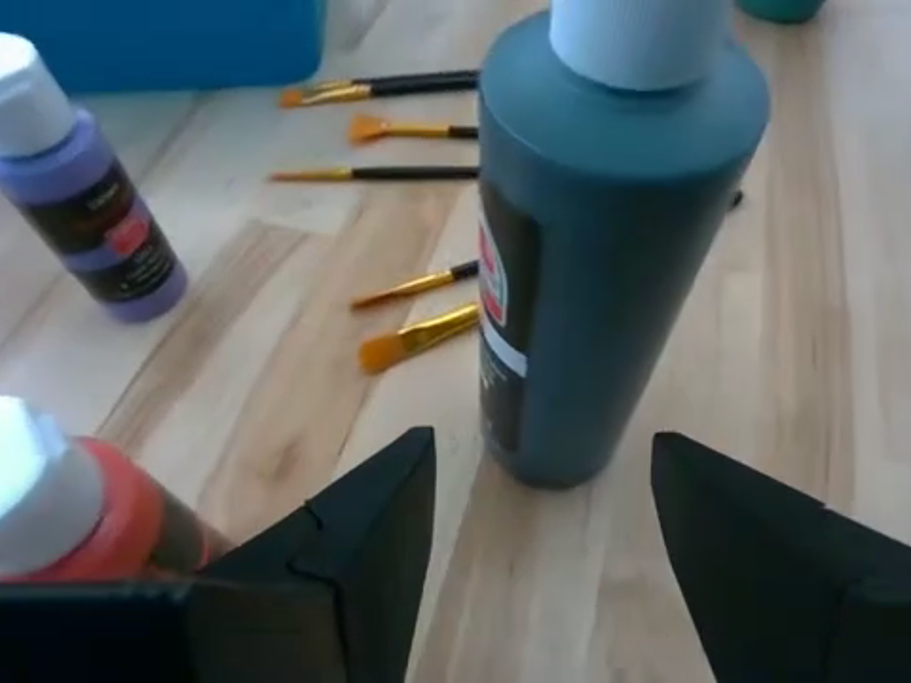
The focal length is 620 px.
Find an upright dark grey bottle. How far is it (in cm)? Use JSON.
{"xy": [608, 247], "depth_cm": 10.4}
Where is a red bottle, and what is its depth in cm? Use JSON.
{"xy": [8, 513], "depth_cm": 10.0}
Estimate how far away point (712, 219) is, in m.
0.106
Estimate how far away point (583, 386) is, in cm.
14.5
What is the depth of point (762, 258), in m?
0.259
